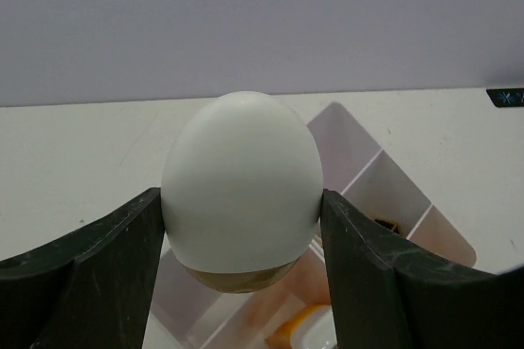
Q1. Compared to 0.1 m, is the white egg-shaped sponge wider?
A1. no

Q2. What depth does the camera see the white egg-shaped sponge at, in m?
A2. 0.130 m

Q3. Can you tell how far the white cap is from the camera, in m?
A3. 0.203 m

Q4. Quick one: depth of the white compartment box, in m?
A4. 0.285 m

